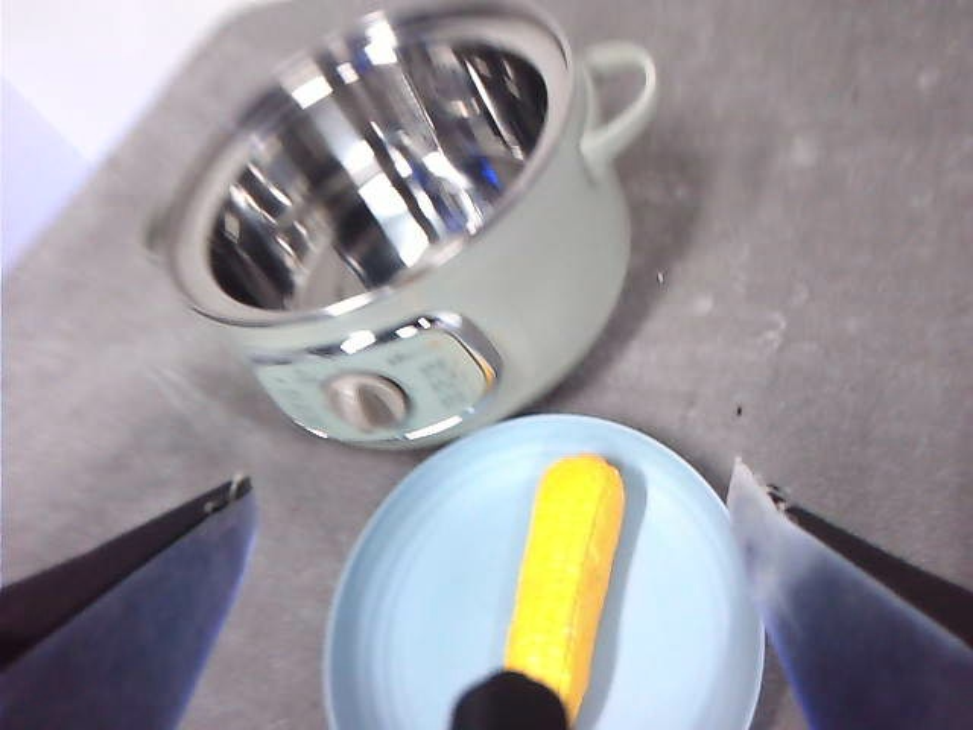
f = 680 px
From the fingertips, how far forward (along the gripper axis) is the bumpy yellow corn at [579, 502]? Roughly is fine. about 15 centimetres
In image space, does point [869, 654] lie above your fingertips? no
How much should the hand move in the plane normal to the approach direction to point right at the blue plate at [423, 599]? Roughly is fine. left by 4 centimetres, then down by 16 centimetres
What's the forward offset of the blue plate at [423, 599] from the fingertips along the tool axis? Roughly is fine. about 16 centimetres
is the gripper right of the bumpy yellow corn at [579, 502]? no
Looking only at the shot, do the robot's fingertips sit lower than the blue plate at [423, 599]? no
